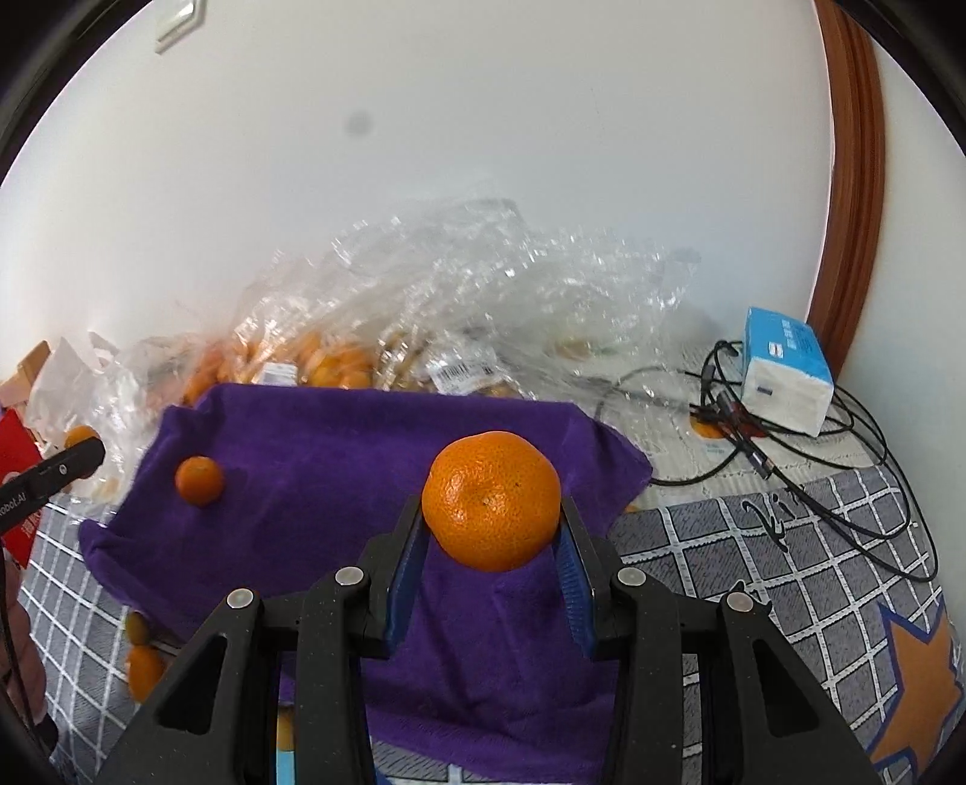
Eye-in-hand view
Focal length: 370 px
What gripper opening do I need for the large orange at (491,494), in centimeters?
4.1 centimeters

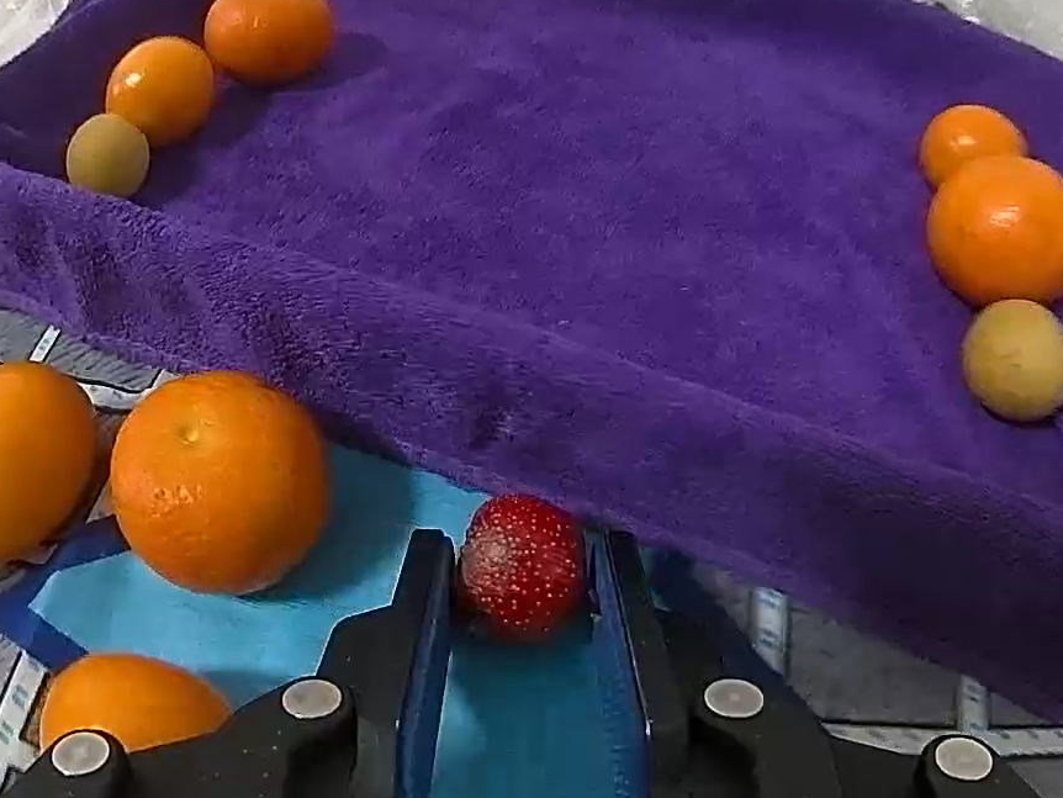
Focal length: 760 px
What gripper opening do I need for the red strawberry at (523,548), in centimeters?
1.9 centimeters

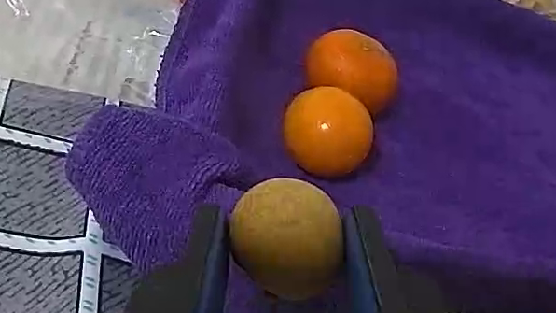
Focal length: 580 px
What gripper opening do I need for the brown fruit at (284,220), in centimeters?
2.2 centimeters

